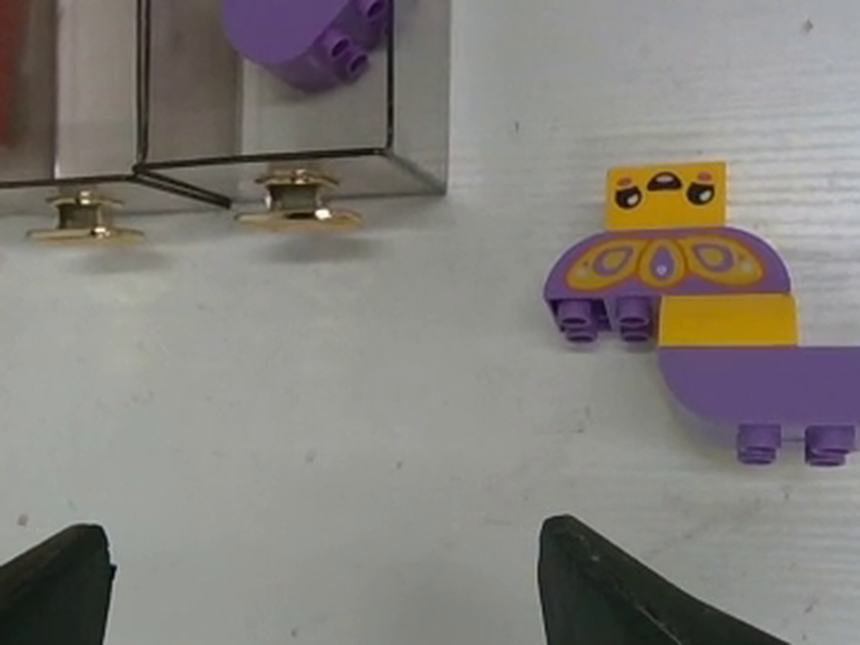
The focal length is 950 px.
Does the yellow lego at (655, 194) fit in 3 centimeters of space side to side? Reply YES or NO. YES
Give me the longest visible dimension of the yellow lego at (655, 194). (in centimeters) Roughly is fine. 3 centimeters
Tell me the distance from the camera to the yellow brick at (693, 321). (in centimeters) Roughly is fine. 23 centimeters
